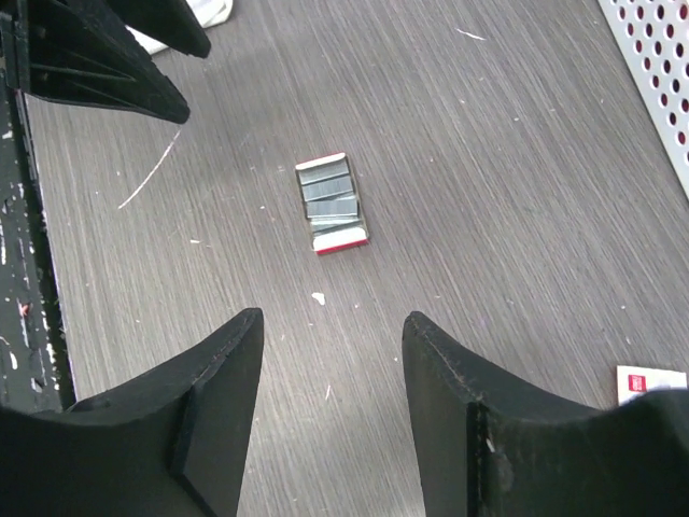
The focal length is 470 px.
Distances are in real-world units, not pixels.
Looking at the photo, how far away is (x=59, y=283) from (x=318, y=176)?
21.7cm

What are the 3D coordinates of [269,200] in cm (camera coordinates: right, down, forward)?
(-5.7, -4.4, 35.4)

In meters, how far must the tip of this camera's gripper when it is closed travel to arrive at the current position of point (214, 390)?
0.061

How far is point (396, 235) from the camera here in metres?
0.335

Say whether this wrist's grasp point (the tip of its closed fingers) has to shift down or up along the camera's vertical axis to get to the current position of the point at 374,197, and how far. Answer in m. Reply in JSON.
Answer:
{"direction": "up", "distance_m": 0.065}

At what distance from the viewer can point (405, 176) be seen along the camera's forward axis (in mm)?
346

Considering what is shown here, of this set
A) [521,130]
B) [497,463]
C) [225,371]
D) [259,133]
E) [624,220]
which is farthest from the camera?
[259,133]

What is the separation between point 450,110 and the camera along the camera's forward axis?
35.6 cm

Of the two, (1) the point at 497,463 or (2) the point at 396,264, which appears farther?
(2) the point at 396,264

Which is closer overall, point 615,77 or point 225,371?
point 225,371

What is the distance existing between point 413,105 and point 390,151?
43 mm

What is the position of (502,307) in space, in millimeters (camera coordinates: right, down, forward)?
(106, 33, 313)

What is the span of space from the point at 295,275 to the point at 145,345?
12.1 cm

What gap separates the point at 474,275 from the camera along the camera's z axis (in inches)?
12.64

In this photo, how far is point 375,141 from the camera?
1.170ft

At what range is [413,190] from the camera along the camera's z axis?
0.343 metres

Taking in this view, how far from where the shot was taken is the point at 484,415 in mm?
68

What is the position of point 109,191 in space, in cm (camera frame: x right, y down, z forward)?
(-19.0, -5.4, 37.3)

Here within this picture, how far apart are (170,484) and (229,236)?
0.958 ft

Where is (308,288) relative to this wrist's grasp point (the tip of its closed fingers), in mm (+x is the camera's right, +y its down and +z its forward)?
(-21, 1, 183)

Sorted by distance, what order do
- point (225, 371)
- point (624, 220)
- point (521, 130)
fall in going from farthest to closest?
point (521, 130)
point (624, 220)
point (225, 371)

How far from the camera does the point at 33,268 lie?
0.362m

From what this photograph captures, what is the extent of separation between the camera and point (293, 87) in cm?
37.8

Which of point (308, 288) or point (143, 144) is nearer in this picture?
point (308, 288)

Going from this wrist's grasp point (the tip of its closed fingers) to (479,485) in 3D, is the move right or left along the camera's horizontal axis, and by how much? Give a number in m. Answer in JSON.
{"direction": "right", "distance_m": 0.025}

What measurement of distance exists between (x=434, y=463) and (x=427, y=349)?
0.025 meters

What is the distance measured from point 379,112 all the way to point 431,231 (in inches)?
4.11
